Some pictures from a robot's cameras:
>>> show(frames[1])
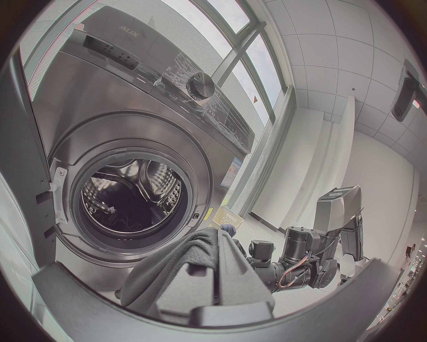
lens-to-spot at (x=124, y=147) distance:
17.9 cm
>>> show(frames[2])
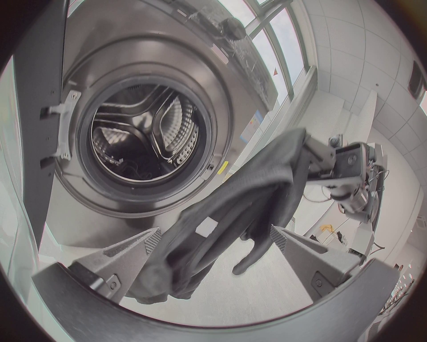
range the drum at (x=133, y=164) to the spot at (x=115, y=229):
22.6 cm
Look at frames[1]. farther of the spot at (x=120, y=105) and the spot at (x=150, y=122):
The spot at (x=150, y=122)
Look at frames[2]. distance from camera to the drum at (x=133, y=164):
34.1 cm
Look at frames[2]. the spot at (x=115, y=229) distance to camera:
27.9 cm
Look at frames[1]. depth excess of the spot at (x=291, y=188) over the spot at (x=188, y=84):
185.9 cm
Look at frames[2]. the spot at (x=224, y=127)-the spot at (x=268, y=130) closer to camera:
The spot at (x=224, y=127)
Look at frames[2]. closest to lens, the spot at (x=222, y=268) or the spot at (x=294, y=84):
The spot at (x=222, y=268)
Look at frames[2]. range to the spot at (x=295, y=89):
157.5 cm
